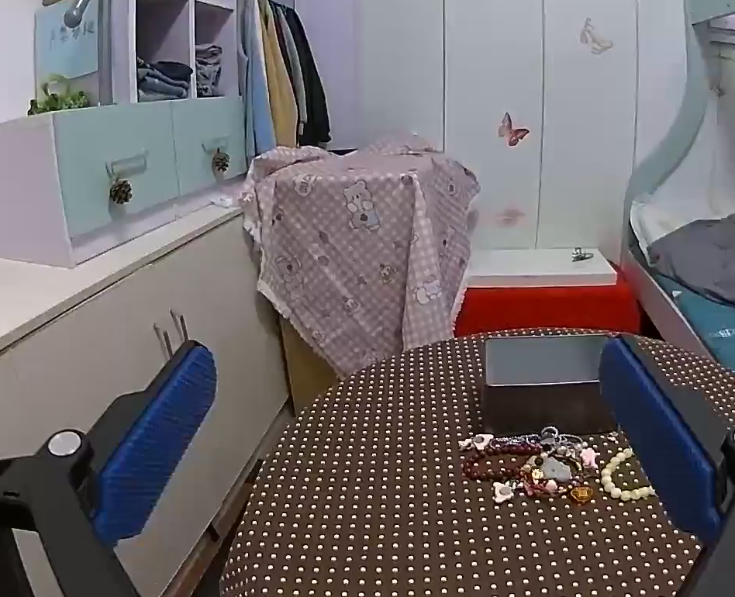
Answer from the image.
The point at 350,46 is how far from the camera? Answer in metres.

1.655 m

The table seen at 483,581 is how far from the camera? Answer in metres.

0.303 m

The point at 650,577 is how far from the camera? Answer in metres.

0.269 m

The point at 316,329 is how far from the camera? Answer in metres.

1.380 m

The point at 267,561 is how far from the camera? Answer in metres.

0.334 m

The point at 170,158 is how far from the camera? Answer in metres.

1.037 m

